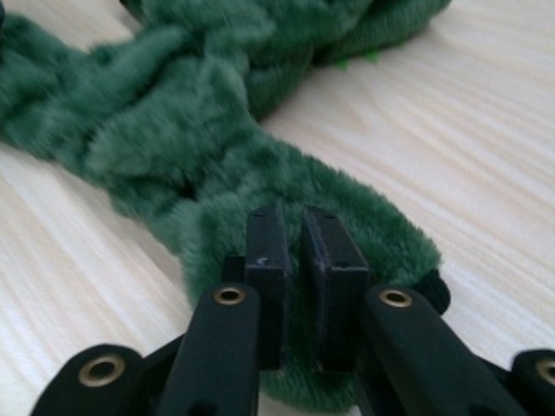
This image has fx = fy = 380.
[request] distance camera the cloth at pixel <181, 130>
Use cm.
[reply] about 13.4 centimetres
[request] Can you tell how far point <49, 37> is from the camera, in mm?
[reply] about 165 millimetres
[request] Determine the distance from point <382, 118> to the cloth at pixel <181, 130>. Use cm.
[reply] about 9.8 centimetres
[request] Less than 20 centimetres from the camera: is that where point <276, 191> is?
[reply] yes
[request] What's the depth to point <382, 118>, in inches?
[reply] about 7.2 inches
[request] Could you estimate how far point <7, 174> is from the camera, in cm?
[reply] about 16.1 centimetres
